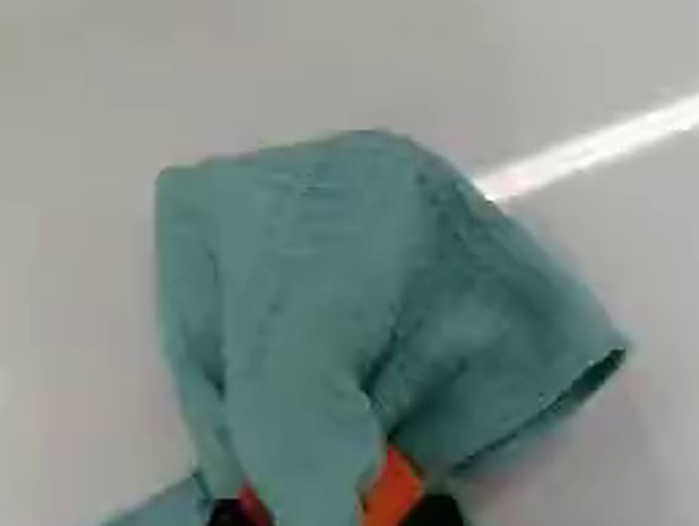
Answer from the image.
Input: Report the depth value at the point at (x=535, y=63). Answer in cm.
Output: 24.8 cm
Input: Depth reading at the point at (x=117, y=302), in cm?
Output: 22.8 cm
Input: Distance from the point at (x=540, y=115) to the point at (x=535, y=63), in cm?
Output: 2.0 cm
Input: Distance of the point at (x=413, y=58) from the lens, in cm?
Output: 25.3 cm
